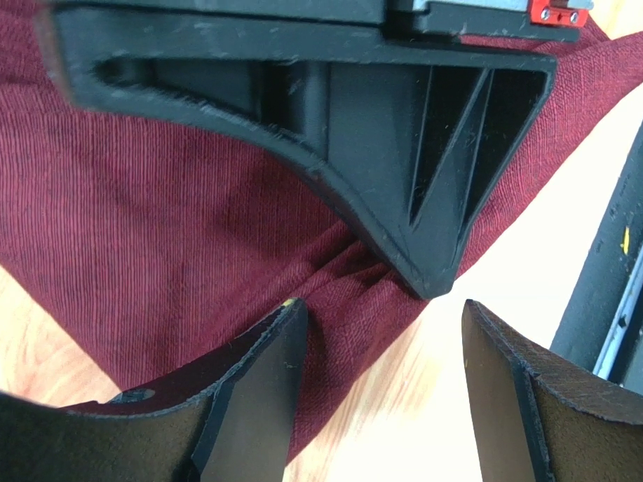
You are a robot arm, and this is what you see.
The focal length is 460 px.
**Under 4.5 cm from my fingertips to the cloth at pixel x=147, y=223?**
No.

